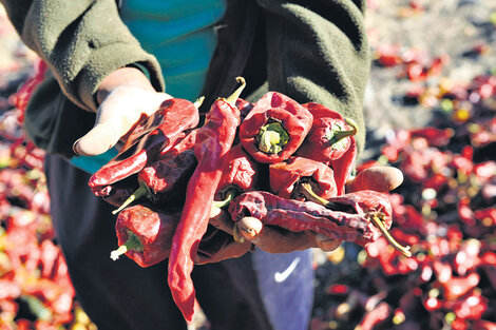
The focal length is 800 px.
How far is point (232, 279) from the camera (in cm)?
97.4
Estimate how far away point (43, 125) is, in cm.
96.7
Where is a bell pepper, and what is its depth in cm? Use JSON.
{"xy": [274, 128], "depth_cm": 73.1}
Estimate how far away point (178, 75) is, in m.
0.947
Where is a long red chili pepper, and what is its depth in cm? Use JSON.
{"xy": [202, 198], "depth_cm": 71.1}
